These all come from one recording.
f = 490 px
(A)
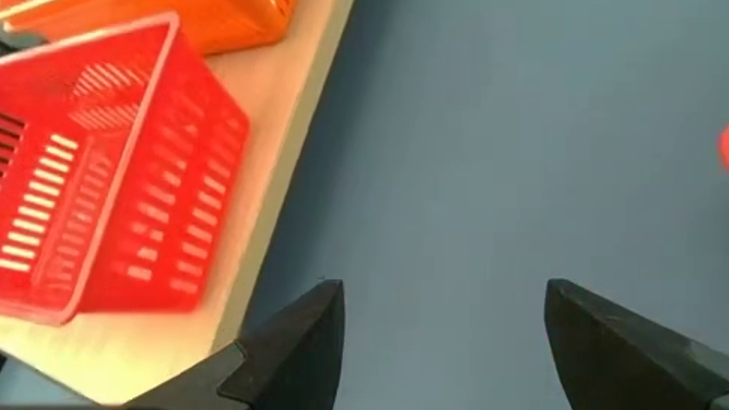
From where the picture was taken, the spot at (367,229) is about 0.23 meters away.
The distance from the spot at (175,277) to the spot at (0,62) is 0.16 meters.
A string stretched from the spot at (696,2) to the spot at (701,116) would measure 0.05 meters.
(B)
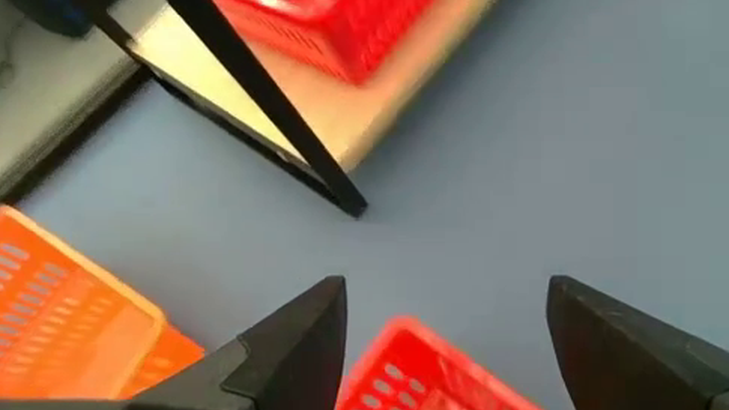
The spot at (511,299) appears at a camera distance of 0.23 meters.
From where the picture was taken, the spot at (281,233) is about 0.29 meters away.
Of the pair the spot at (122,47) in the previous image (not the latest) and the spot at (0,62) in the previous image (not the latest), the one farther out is the spot at (0,62) in the previous image (not the latest).
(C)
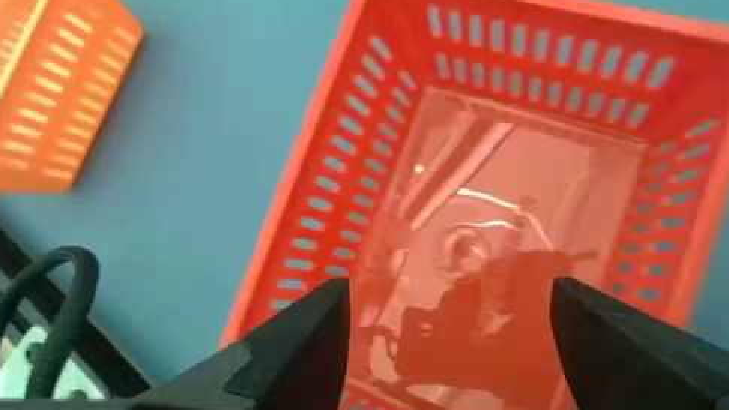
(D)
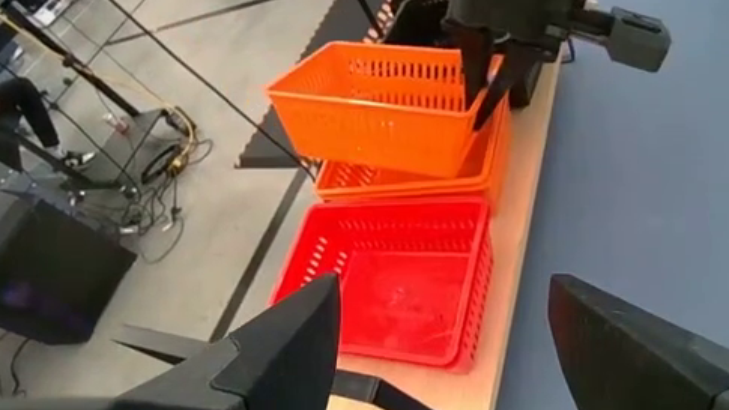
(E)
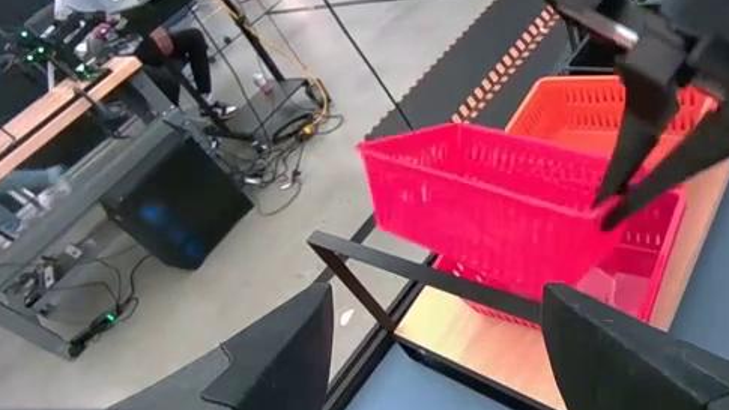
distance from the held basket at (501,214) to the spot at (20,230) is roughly 2.89 meters
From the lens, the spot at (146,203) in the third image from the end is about 0.24 meters away.
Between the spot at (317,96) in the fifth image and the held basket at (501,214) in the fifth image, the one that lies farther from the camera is the spot at (317,96) in the fifth image.
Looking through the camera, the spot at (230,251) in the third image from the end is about 0.22 meters away.
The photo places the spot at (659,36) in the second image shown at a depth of 0.26 meters.
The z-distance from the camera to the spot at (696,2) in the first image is 0.19 meters.
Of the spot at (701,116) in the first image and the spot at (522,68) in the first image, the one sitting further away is the spot at (522,68) in the first image.
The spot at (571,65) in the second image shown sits 0.28 meters from the camera.
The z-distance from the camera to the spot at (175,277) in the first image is 0.19 meters.
